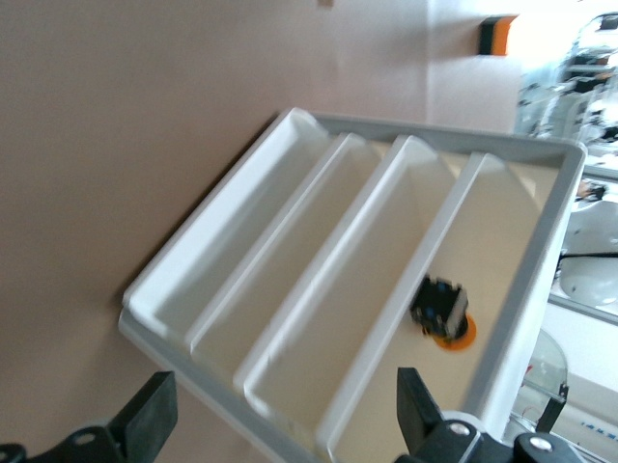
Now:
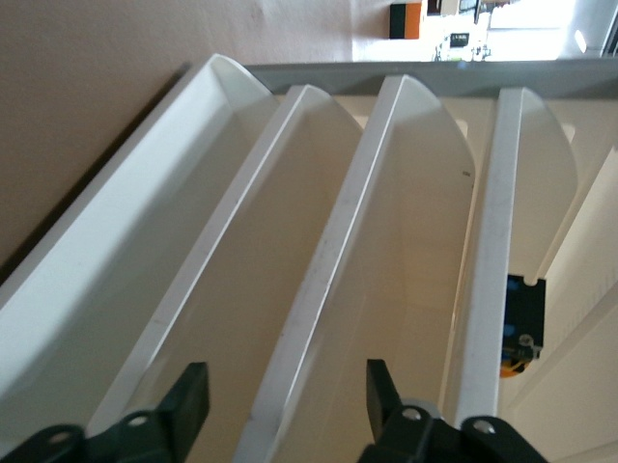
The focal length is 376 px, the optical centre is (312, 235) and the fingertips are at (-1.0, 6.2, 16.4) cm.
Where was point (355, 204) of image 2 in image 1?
[349, 225]
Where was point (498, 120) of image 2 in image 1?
[461, 175]
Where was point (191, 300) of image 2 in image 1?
[256, 268]
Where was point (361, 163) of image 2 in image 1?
[361, 198]
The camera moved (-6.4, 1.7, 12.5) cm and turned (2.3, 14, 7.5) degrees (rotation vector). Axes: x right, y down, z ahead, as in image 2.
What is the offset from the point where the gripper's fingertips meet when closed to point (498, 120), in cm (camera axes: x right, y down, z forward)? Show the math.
Same point in image 1: (461, 175)
Lens distortion: small
Corrected for the turn = (461, 175) rotated by (-2.3, -14, -7.5) degrees = (355, 182)
Shift in x = 355 - 498 = -143 px
Pixels from centre = 355 - 312 = 43 px
Depth = (focal length · move right - pixels from centre · move ahead) / shift = (376 · (-6.4) - 43 · 12.5) / (-143) = (-2406.4 - 537.5) / (-143) = -2943.9 / (-143) = 20.6 cm
Right of the camera = (x - centre x) · depth / focal length = (498 - 312) · 20.6 / 376 = 10.2 cm
Down from the camera = (y - centre y) · depth / focal length = (120 - 235) · 20.6 / 376 = -6.3 cm
Offset = (right, down, depth) - fingertips = (10.2, -6.3, 20.6) - (-1.0, 6.2, 16.4) = (11.2, -12.5, 4.2) cm
If I closed now, would that point be between the fingertips? no
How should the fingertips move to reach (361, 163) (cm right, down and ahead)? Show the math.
Same point in image 1: (361, 198)
Lens distortion: small
Corrected for the turn = (361, 198) rotated by (-2.3, -14, -7.5) degrees = (265, 213)
Shift in x = 265 - 361 = -96 px
Pixels from centre = 265 - 312 = -47 px
Depth = (focal length · move right - pixels from centre · move ahead) / shift = (376 · (-6.4) - (-47) · 12.5) / (-96) = (-2406.4 - (-587.5)) / (-96) = -1818.9 / (-96) = 18.9 cm
Right of the camera = (x - centre x) · depth / focal length = (361 - 312) · 18.9 / 376 = 2.5 cm
Down from the camera = (y - centre y) · depth / focal length = (163 - 235) · 18.9 / 376 = -3.6 cm
Offset = (right, down, depth) - fingertips = (2.5, -3.6, 18.9) - (-1.0, 6.2, 16.4) = (3.5, -9.8, 2.5) cm
If I closed now, would that point be between the fingertips? no
